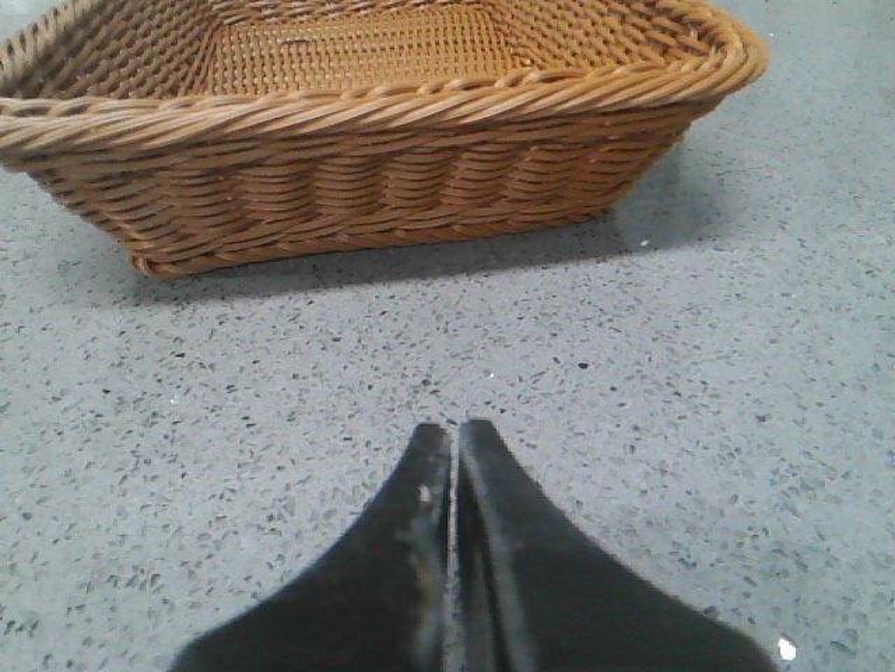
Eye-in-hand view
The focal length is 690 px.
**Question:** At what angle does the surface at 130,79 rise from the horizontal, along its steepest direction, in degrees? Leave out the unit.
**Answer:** 71

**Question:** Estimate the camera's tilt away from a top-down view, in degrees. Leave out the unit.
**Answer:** 50

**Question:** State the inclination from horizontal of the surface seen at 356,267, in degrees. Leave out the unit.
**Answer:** 0

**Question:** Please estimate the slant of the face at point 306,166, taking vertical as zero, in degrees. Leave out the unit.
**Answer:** 34

